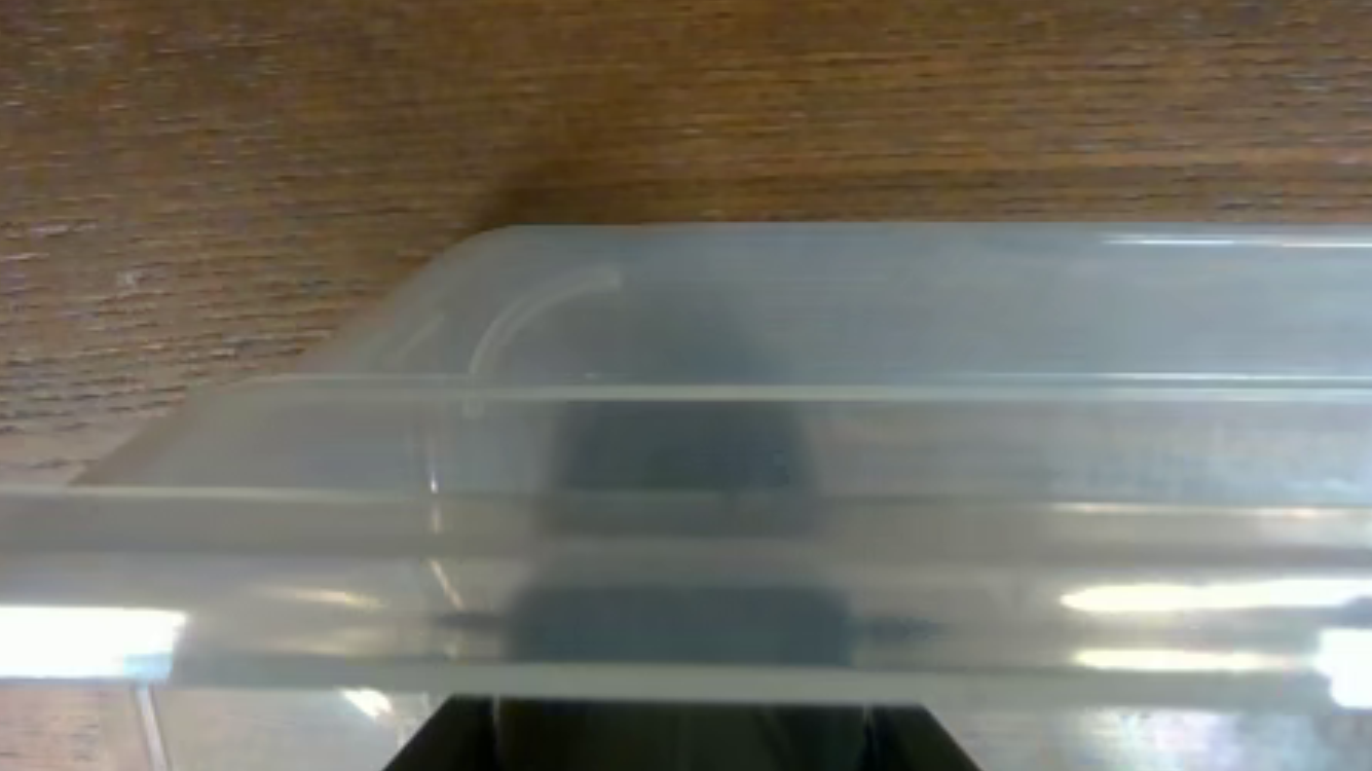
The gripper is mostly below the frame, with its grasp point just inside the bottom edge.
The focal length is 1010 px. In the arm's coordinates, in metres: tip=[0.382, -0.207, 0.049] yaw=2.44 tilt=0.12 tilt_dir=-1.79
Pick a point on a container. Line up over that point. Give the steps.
Container: at (1179, 494)
Spot straight below the gripper: (708, 489)
Offset right in the picture ≈ 0.068 m
Offset up in the picture ≈ 0.001 m
Picture right, in the arm's axes = (cos(yaw), sin(yaw)) = (cos(2.44), sin(2.44)) = (-0.764, 0.645)
Picture up, in the arm's axes = (-sin(yaw), cos(yaw)) = (-0.645, -0.764)
Move = offset right · picture right + offset up · picture up = 0.068 · (-0.764, 0.645) + 0.001 · (-0.645, -0.764) = (-0.053, 0.043) m
New position = tip + move = (0.382, -0.207) + (-0.053, 0.043) = (0.329, -0.164) m
Length of the move = √((-0.053)² + 0.043²) = 0.068 m
Lined up before the move (within 0.02 m)? 0.068 ≥ 0.02, so no
